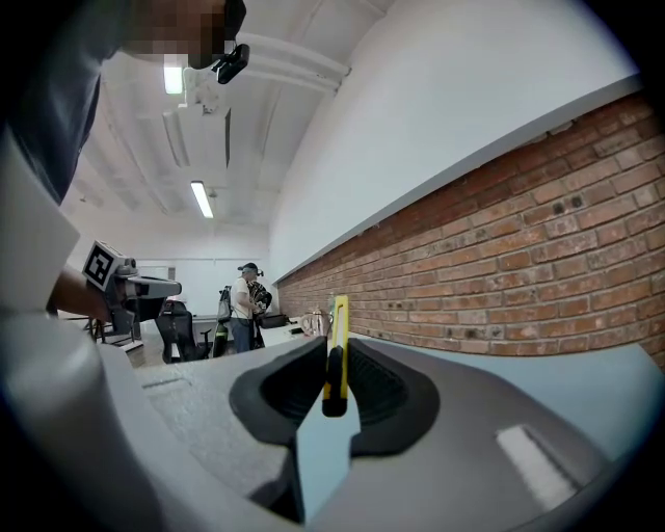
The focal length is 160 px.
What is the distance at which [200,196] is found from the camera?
2046mm

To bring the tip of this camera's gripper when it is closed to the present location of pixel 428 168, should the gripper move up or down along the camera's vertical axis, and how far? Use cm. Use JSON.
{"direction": "up", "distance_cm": 38.7}

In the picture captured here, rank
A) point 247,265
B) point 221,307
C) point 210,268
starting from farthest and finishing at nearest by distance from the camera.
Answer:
point 210,268
point 247,265
point 221,307

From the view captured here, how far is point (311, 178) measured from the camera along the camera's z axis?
1398 millimetres

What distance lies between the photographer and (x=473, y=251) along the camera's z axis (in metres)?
0.457

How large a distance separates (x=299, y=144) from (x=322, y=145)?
907 millimetres

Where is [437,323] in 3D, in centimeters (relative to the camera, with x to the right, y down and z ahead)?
(42.9, 24.8, 56.9)

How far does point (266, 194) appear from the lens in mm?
2767

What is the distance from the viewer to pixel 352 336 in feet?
3.390

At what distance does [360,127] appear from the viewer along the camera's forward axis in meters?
0.745

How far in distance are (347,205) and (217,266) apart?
3714mm

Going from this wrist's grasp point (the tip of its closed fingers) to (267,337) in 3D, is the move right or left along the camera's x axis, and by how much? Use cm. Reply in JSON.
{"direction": "left", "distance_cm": 55.4}

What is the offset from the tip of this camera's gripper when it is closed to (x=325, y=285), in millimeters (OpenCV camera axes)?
(-78, 144, 1365)

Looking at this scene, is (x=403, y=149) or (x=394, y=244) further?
(x=394, y=244)

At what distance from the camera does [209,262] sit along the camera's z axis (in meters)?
3.169

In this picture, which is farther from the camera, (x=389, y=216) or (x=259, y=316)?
(x=259, y=316)

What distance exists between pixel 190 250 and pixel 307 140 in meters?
3.592

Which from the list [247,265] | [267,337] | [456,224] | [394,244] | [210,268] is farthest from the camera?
[210,268]

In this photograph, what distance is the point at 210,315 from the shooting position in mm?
2970

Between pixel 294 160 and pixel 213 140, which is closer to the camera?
pixel 213 140

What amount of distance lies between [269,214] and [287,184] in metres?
1.431

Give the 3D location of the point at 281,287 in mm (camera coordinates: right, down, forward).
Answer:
(-1184, 508, 3362)

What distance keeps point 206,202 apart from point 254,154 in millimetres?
1262

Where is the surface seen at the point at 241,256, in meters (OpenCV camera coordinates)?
(-2.278, -0.199, 3.539)

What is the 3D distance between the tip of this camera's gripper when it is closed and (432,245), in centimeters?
65.8

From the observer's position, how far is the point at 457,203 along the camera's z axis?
1.617 ft

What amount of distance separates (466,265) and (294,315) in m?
2.434
